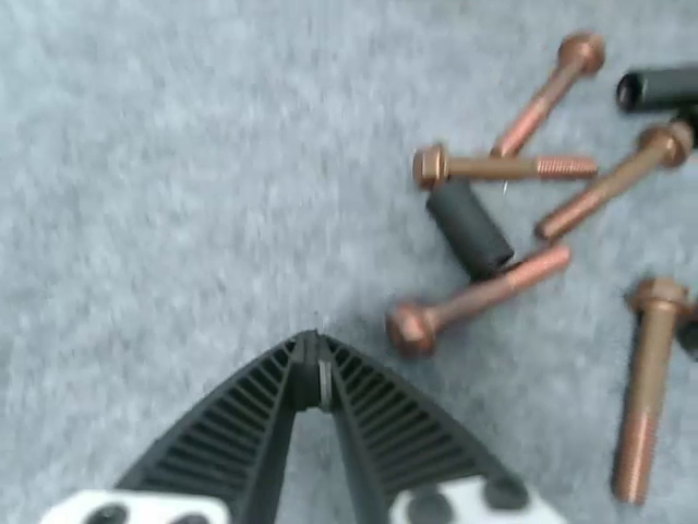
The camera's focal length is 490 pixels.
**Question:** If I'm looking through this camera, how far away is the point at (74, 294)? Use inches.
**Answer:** Maybe 7.0in.

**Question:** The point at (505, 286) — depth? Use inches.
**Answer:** That's 6.9in.

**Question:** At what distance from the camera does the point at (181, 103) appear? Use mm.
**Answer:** Around 216mm.

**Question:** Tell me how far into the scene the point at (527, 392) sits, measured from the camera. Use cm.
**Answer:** About 16.9cm.

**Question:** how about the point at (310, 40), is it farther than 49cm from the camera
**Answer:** No.

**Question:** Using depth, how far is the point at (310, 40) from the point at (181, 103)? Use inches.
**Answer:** Looks like 2.7in.

